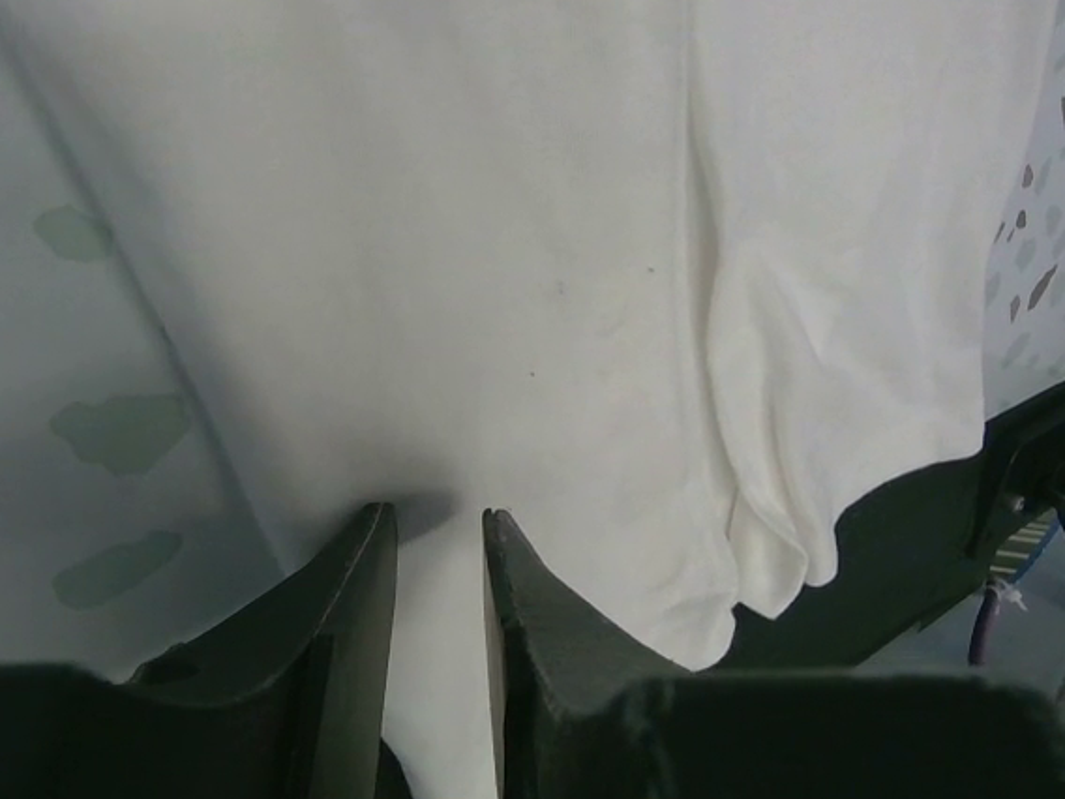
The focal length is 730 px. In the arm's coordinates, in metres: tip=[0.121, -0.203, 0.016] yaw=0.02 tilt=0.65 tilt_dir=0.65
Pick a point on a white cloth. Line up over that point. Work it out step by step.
White cloth: pixel (484, 224)
Going straight down, the gripper lands at: (414, 495)
Offset right in the image ≈ 0.016 m
Offset up in the image ≈ 0.057 m
Image right, in the arm's axes = (cos(yaw), sin(yaw)) = (cos(0.02), sin(0.02)) = (1.000, 0.020)
Image up, in the arm's axes = (-sin(yaw), cos(yaw)) = (-0.020, 1.000)
Move = offset right · image right + offset up · image up = 0.016 · (1.000, 0.020) + 0.057 · (-0.020, 1.000) = (0.015, 0.057) m
Target = tip + move = (0.121, -0.203) + (0.015, 0.057) = (0.136, -0.146) m
Length of the move = √(0.015² + 0.057²) = 0.059 m
Already lined up (within 0.02 m)? 0.059 ≥ 0.02, so no
